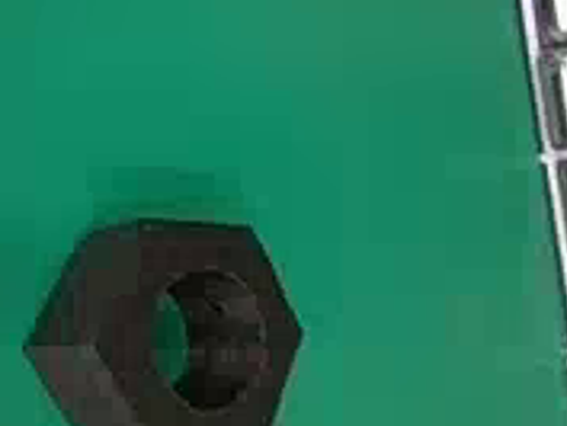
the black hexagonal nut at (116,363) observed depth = 8.7 in
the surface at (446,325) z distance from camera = 17.3 in
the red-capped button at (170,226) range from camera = no red-capped button in view
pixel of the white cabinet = white cabinet not found
